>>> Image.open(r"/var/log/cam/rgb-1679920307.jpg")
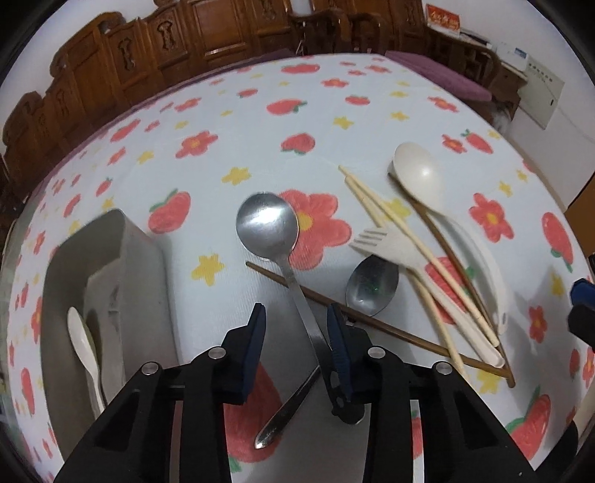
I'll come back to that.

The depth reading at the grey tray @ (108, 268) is 16.1 cm.
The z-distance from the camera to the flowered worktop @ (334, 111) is 24.2 cm.
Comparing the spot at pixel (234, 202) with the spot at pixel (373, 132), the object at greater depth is the spot at pixel (373, 132).
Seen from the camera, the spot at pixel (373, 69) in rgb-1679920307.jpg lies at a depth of 33.3 cm.
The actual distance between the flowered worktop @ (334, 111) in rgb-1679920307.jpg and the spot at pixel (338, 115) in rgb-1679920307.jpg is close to 1.2 cm.
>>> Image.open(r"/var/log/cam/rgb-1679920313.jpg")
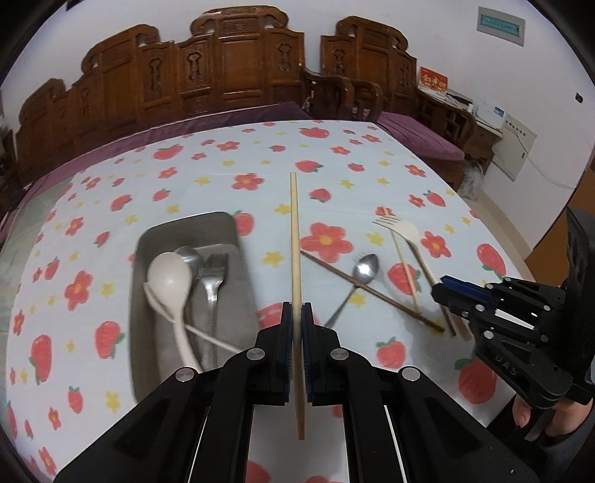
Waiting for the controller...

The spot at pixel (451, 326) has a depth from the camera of 22.7 cm.
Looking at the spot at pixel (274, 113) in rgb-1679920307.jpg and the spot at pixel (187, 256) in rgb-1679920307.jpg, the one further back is the spot at pixel (274, 113) in rgb-1679920307.jpg.
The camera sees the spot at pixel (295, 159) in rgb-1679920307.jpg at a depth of 20.1 cm.
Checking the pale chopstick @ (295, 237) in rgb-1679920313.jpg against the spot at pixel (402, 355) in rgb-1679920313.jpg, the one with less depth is the pale chopstick @ (295, 237) in rgb-1679920313.jpg.
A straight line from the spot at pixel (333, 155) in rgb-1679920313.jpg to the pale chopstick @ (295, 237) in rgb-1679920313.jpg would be 37.3 cm long.
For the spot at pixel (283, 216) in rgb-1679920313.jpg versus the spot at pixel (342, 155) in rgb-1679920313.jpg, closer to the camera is the spot at pixel (283, 216) in rgb-1679920313.jpg.
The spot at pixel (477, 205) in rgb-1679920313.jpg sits 132.9 cm from the camera.
